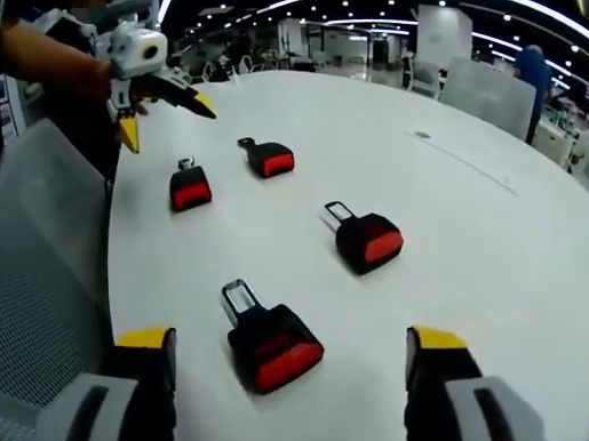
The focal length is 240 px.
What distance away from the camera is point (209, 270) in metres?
0.202

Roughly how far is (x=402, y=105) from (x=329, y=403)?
0.831 metres

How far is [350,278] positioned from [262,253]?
8.2 cm

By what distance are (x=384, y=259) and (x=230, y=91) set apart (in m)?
0.990

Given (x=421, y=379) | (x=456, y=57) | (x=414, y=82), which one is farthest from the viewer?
(x=414, y=82)

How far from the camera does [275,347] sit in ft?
0.406

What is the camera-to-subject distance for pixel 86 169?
0.285m

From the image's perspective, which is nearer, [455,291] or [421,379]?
[421,379]

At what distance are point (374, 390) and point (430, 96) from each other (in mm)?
3014

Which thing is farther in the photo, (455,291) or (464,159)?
(464,159)

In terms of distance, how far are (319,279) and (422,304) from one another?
0.294ft

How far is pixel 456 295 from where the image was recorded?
0.170 metres

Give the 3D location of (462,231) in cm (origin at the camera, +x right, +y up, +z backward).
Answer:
(19.4, -1.1, -22.9)

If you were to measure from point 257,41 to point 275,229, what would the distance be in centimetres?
627.9

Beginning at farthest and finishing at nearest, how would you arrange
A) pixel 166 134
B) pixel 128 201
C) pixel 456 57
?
pixel 456 57 → pixel 166 134 → pixel 128 201

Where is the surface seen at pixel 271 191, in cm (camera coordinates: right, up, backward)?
(-2.8, 3.6, -29.3)

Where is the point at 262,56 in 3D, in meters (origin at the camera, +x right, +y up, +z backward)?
(-0.693, 3.827, -4.651)

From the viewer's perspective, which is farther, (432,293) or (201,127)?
(201,127)

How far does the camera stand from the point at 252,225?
0.247 metres

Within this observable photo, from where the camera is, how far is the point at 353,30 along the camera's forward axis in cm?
436.5

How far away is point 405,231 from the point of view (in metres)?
0.233

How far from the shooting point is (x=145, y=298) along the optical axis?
0.175 m

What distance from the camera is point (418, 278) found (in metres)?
0.188
